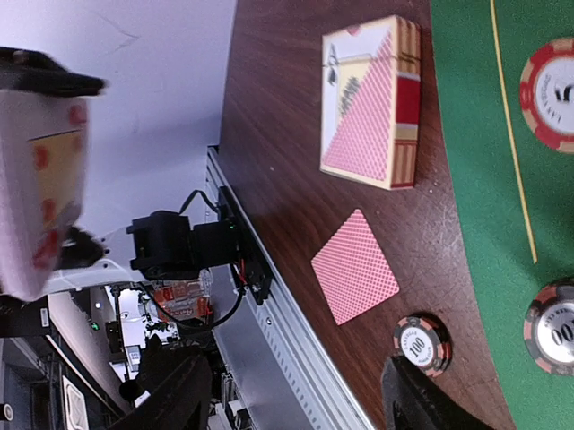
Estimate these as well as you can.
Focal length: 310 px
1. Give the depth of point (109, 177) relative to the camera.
19.7 in
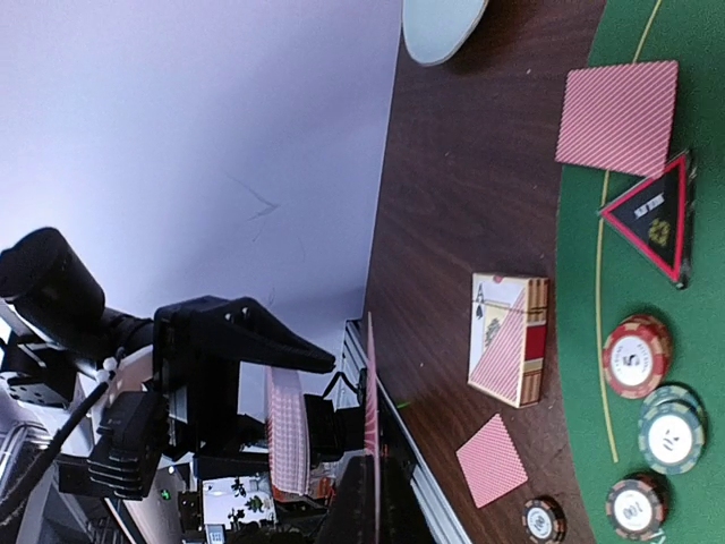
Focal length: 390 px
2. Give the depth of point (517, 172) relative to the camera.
10.7 in
